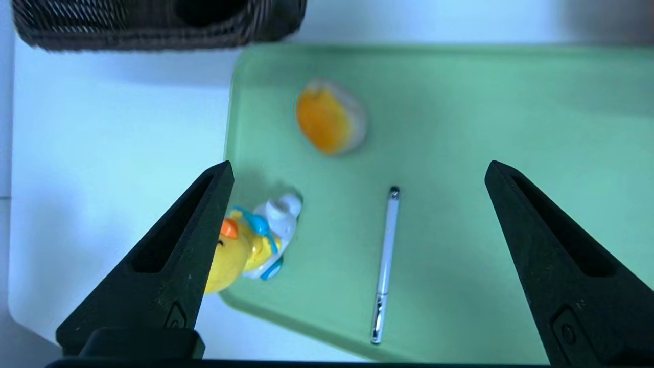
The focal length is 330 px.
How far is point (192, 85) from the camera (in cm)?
36.5
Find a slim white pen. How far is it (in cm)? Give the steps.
Location: (394, 197)
Edges: (376, 343), (395, 186)
Apparent size = √((395 - 376)² + (343 - 186)²) = 158 px
Real size ≈ 13.6 cm
Depth = focal length · real size / apparent size = 330 · 13.6 / 158 = 28.4 cm
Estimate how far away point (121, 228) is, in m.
0.421
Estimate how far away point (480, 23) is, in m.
0.252
